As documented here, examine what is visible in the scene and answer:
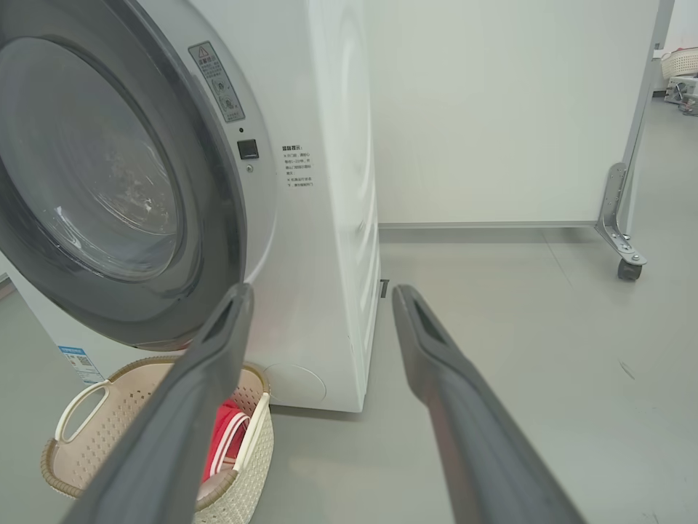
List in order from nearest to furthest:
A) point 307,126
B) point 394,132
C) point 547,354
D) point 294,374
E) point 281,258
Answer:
1. point 307,126
2. point 281,258
3. point 294,374
4. point 547,354
5. point 394,132

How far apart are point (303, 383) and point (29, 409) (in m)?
0.661

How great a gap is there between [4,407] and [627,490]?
46.94 inches

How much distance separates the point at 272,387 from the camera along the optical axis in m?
0.593

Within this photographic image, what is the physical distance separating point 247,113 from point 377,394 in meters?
0.531

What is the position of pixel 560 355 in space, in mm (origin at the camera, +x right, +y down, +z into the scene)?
(409, 183, 719)

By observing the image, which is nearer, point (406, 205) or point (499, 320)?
point (499, 320)

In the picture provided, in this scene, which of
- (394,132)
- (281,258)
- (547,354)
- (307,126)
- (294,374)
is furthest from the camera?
(394,132)

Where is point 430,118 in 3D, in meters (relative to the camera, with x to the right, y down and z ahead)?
(0.198, -0.357, 0.941)

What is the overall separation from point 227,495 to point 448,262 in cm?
85.5

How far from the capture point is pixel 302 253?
45.4 centimetres

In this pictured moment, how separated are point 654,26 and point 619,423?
2.530ft

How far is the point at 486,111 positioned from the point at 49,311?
1.040m

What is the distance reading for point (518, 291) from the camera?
920mm

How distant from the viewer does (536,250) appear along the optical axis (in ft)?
3.529

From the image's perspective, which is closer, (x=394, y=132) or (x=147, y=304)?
(x=147, y=304)

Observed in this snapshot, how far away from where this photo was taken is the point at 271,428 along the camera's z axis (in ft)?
1.701

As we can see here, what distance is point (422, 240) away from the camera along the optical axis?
1204 millimetres

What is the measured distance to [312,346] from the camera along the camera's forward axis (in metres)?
0.534

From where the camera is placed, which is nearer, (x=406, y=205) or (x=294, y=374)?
(x=294, y=374)

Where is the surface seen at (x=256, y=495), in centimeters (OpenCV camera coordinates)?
(-13.3, 33.6, 47.2)

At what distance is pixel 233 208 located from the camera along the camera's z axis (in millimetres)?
338

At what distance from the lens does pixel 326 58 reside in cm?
37.6
